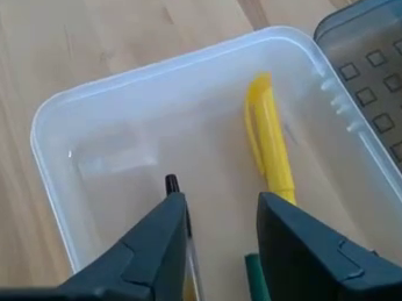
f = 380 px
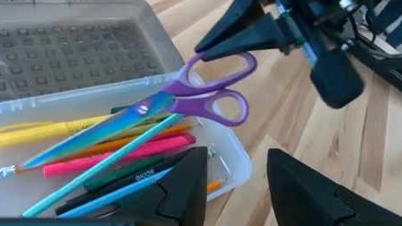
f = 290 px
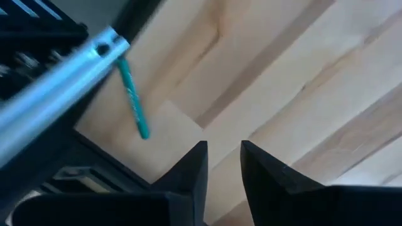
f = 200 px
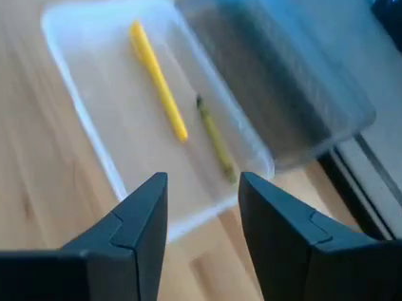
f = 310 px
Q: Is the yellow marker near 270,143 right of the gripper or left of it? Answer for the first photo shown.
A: right
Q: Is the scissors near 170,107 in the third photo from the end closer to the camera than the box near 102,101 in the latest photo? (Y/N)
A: Y
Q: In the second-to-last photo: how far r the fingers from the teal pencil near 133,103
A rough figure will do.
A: 5in
